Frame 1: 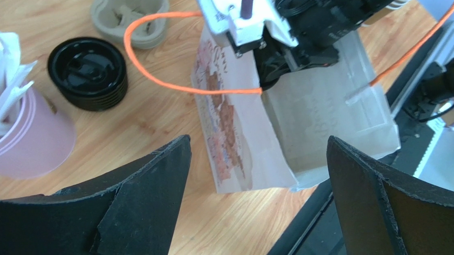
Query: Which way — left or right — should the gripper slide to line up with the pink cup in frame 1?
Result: Left
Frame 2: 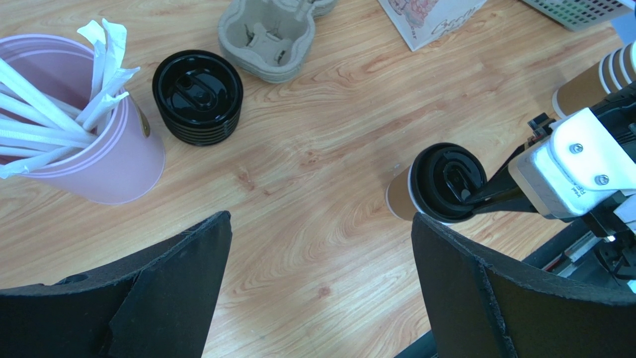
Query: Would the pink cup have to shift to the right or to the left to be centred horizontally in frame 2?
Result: Right
